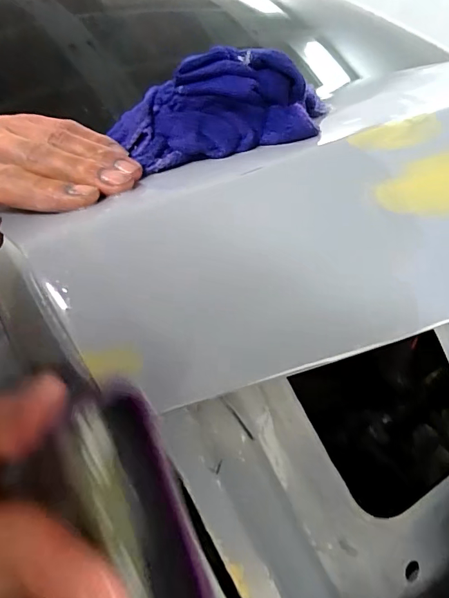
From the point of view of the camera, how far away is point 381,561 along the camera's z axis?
1.014ft

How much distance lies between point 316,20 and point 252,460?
4.435 ft

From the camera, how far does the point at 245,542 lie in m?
0.217

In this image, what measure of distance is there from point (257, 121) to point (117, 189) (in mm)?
86

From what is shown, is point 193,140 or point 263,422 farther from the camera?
point 263,422

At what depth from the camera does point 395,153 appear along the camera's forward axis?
0.216 m

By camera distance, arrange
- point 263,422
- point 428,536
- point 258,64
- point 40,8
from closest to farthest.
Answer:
point 258,64, point 263,422, point 428,536, point 40,8

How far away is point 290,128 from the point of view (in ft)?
0.726

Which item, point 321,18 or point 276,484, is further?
point 321,18

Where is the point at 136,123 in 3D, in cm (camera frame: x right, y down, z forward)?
(-5.6, -11.3, 25.7)

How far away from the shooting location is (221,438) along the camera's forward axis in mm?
247

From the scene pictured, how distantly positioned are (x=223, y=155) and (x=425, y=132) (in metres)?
0.113

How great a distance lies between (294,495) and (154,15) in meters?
1.225

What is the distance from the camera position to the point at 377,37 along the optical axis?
3.753 ft

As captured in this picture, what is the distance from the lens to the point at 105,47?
3.749 feet

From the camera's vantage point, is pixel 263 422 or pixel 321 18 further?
pixel 321 18

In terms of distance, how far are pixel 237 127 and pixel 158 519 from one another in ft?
0.580

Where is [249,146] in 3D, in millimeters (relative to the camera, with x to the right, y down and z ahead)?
(14, -89, 233)

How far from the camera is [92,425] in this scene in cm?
14.4

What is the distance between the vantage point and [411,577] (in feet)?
1.044

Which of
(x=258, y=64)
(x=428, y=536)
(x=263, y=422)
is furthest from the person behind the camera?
(x=428, y=536)

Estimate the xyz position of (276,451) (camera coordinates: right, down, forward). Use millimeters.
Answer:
(29, 78, 281)

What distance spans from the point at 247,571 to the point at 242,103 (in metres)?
0.214
